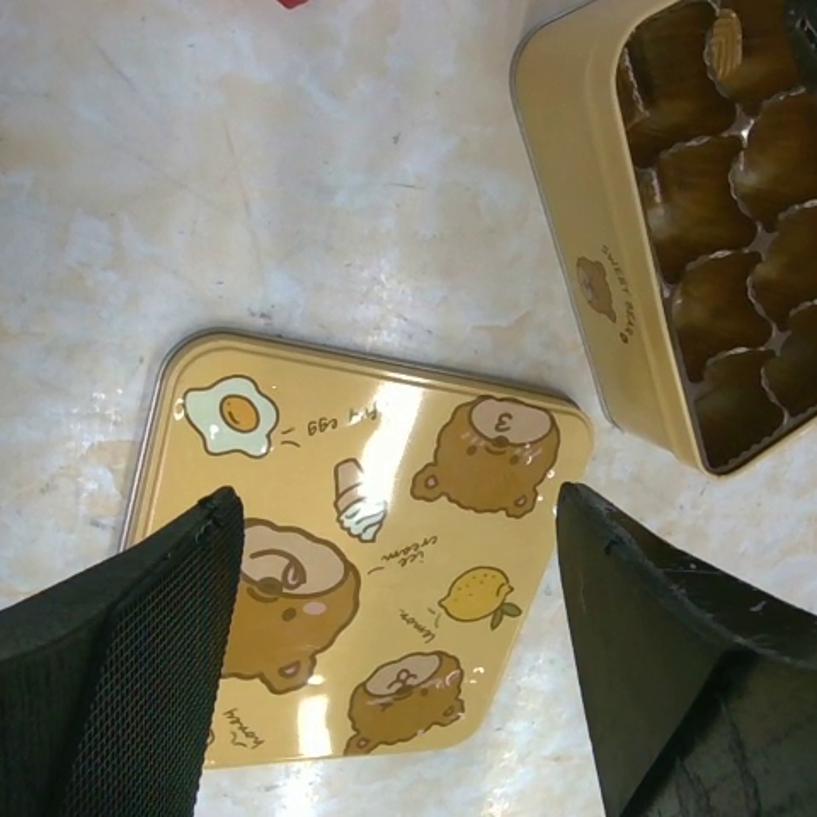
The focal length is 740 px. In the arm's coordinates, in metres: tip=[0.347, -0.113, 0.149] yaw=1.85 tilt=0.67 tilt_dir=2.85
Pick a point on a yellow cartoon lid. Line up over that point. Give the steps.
Yellow cartoon lid: pixel (395, 463)
Going straight down, the gripper lands at: (263, 364)
Offset right in the image ≈ 0.049 m
Offset up in the image ≈ -0.045 m
Image right, in the arm's axes = (cos(yaw), sin(yaw)) = (cos(1.85), sin(1.85)) = (-0.276, 0.961)
Image up, in the arm's axes = (-sin(yaw), cos(yaw)) = (-0.961, -0.276)
Move = offset right × image right + offset up × image up = 0.049 × (-0.276, 0.961) + (-0.045) × (-0.961, -0.276) = (0.030, 0.060) m
Goal = tip + move = (0.347, -0.113) + (0.030, 0.060) = (0.377, -0.053) m
Length of the move = √(0.030² + 0.060²) = 0.067 m
Lined up before the move (within 0.02 m)? 0.067 ≥ 0.02, so no
